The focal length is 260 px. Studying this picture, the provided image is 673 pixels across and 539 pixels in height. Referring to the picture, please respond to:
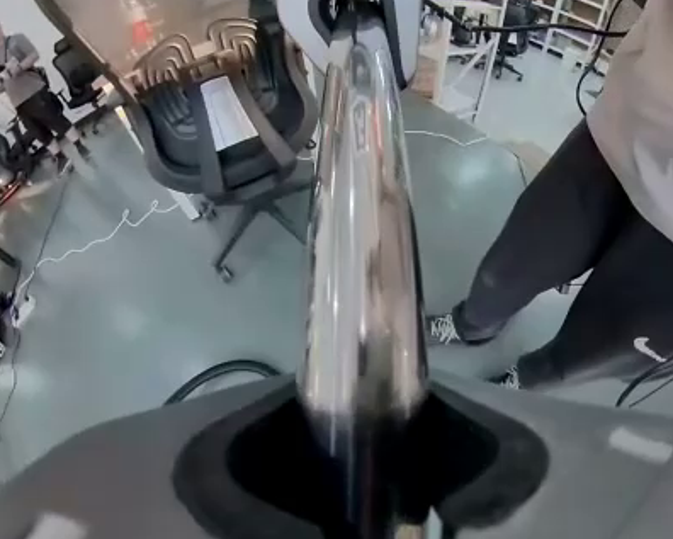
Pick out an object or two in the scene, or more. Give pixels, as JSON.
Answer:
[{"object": "tube", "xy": [361, 230]}]

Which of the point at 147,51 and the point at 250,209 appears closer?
the point at 147,51

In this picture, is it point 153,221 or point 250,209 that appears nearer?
point 250,209

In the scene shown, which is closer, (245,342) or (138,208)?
(245,342)

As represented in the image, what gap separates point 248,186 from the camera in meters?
0.696

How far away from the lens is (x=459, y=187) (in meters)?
1.150

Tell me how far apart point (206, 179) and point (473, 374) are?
96.9cm

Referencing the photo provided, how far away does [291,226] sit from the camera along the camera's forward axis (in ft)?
3.269

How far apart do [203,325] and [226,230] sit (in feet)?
1.496

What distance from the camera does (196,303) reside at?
0.985m

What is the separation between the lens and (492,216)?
1.045 meters

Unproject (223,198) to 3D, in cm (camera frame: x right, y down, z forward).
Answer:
(-31.9, -19.5, 67.5)

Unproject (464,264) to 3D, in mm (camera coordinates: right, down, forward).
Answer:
(507, -13, 949)

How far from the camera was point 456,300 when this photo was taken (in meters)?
0.883

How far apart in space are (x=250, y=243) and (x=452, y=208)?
92.9 cm

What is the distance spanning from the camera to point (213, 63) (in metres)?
0.403

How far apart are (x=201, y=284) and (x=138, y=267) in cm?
41.9

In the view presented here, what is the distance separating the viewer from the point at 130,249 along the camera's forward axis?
1.175 meters
